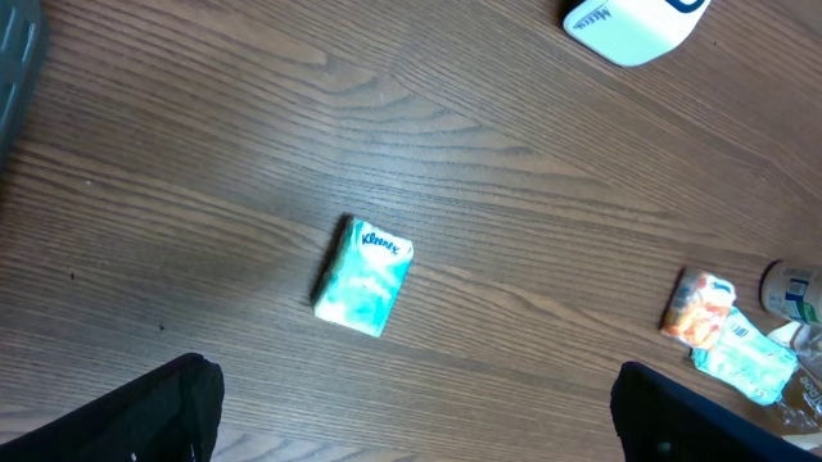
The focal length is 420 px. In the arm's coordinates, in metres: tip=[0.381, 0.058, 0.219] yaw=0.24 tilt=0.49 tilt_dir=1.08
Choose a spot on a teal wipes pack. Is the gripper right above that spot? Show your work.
Teal wipes pack: pixel (369, 265)
Spot straight below the gripper: (306, 248)
Offset right in the image ≈ 0.041 m
Offset up in the image ≈ -0.009 m
Image right, in the arm's axes = (cos(yaw), sin(yaw)) = (cos(0.24), sin(0.24)) = (0.971, 0.238)
Image up, in the arm's axes = (-sin(yaw), cos(yaw)) = (-0.238, 0.971)
Move = offset right × image right + offset up × image up = 0.041 × (0.971, 0.238) + (-0.009) × (-0.238, 0.971) = (0.042, 0.001) m
New position = tip + move = (0.381, 0.058) + (0.042, 0.001) = (0.423, 0.059) m
Distance to move = √(0.042² + 0.001²) = 0.042 m
Lined up (within 0.02 m)? 0.042 ≥ 0.02, so no
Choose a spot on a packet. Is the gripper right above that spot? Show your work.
Packet: pixel (698, 312)
Spot straight below the gripper: (306, 248)
Offset right in the image ≈ 0.381 m
Offset up in the image ≈ -0.076 m
Image right, in the arm's axes = (cos(yaw), sin(yaw)) = (cos(0.24), sin(0.24)) = (0.971, 0.238)
Image up, in the arm's axes = (-sin(yaw), cos(yaw)) = (-0.238, 0.971)
Move = offset right × image right + offset up × image up = 0.381 × (0.971, 0.238) + (-0.076) × (-0.238, 0.971) = (0.388, 0.017) m
New position = tip + move = (0.381, 0.058) + (0.388, 0.017) = (0.769, 0.075) m
Distance to move = √(0.388² + 0.017²) = 0.388 m
Lined up (within 0.02 m)? 0.388 ≥ 0.02, so no
